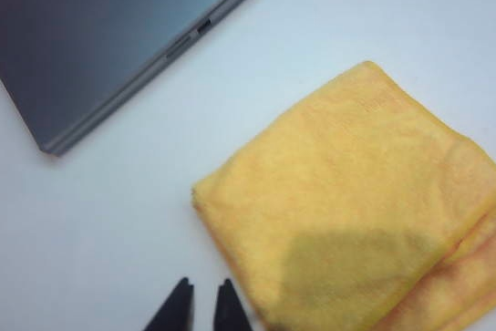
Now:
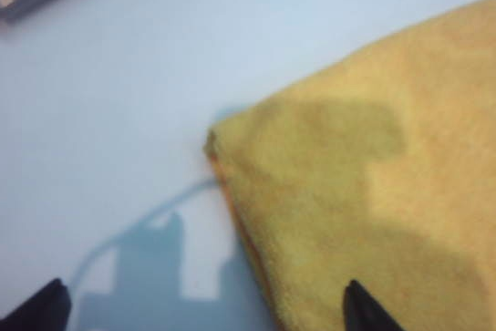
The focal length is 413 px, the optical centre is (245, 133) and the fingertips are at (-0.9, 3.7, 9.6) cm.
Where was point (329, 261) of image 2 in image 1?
[277, 252]
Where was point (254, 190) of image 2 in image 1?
[223, 217]
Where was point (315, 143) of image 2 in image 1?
[257, 179]
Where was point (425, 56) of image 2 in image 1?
[314, 113]
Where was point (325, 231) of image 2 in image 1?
[272, 233]
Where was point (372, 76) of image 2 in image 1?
[286, 132]
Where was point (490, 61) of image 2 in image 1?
[352, 107]
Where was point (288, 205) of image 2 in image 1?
[246, 221]
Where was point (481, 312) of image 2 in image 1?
[377, 261]
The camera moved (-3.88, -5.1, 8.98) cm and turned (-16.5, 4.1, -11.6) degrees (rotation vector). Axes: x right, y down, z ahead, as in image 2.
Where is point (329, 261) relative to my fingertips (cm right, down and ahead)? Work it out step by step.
Same point in image 1: (277, 252)
Lens distortion: small
With the camera's turn undone = (277, 252) rotated by (16.5, -4.1, 11.6) degrees = (235, 131)
Shift in y = 131 - 261 = -130 px
Pixels from centre = 131 - 133 = -2 px
Depth = (focal length * move down - pixels from centre * move ahead) / shift = (413 * (-5.1) - (-2) * 8.98) / (-130) = (-2106.3 - (-17.96)) / (-130) = -2088.34 / (-130) = 16.1 cm
Right of the camera = (x - centre x) * depth / focal length = (329 - 245) * 16.1 / 413 = 3.3 cm
Down from the camera = (y - centre y) * depth / focal length = (261 - 133) * 16.1 / 413 = 5.0 cm
Offset = (right, down, depth) - fingertips = (3.3, 5.0, 16.1) - (-0.9, 3.7, 9.6) = (4.2, 1.3, 6.5) cm
Between the fingers? no
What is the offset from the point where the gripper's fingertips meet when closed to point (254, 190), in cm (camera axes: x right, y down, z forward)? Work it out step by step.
Same point in image 1: (223, 217)
Lens distortion: small
With the camera's turn undone = (223, 217) rotated by (16.5, -4.1, 11.6) degrees = (189, 89)
Shift in y = 89 - 190 = -101 px
Pixels from centre = 89 - 133 = -44 px
Depth = (focal length * move down - pixels from centre * move ahead) / shift = (413 * (-5.1) - (-44) * 8.98) / (-101) = (-2106.3 - (-395.12)) / (-101) = -1711.18 / (-101) = 16.9 cm
Right of the camera = (x - centre x) * depth / focal length = (254 - 245) * 16.9 / 413 = 0.4 cm
Down from the camera = (y - centre y) * depth / focal length = (190 - 133) * 16.9 / 413 = 2.3 cm
Offset = (right, down, depth) - fingertips = (0.4, 2.3, 16.9) - (-0.9, 3.7, 9.6) = (1.3, -1.4, 7.3) cm
Between the fingers? no
